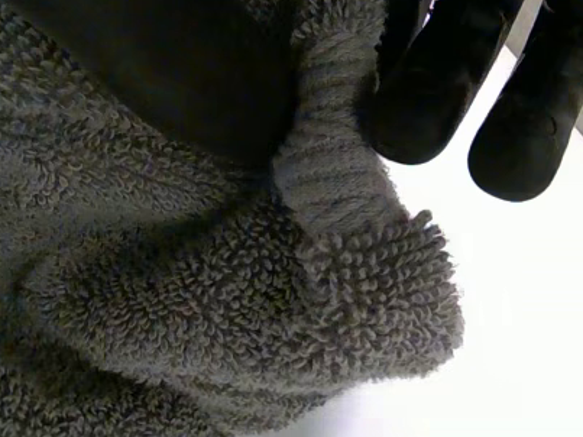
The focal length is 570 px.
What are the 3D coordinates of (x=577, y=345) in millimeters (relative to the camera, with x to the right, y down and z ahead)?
(193, 85, 372)

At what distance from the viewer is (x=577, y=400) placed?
1.121 ft

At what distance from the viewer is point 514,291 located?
37.1 centimetres

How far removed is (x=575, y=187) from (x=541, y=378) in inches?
9.53

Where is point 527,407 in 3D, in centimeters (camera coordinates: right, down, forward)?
(13.7, 11.0, 32.3)

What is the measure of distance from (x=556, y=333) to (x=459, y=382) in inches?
3.97

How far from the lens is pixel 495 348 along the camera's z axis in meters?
0.337

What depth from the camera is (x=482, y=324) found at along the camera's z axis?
0.342m

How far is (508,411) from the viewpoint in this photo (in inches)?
12.43

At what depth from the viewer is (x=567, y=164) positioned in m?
0.539

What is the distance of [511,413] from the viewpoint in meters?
0.316

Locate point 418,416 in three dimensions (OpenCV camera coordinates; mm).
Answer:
(66, 102, 291)

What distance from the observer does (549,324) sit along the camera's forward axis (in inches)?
14.55

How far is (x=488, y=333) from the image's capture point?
0.340 m
